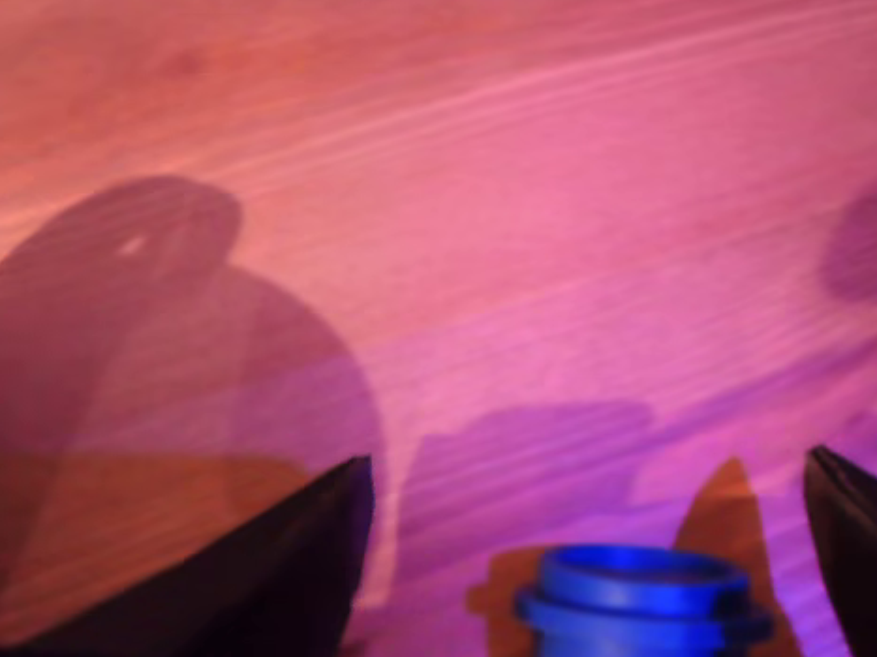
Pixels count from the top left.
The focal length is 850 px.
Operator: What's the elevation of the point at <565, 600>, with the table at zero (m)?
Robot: 0.026 m
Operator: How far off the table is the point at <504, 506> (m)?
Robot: 0.000 m
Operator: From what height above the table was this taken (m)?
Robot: 0.149 m
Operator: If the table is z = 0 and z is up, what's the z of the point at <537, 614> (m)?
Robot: 0.026 m
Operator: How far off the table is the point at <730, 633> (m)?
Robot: 0.030 m
